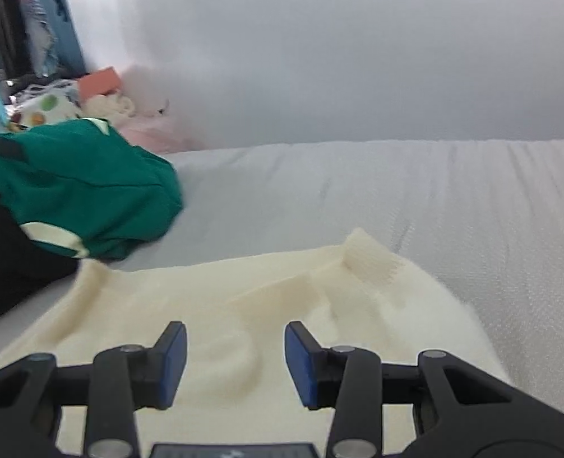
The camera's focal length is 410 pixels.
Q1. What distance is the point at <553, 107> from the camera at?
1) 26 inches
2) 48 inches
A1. 2

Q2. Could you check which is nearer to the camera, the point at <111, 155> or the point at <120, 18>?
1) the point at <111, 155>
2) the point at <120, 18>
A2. 1

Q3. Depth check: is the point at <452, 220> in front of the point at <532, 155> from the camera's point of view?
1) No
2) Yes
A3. 2

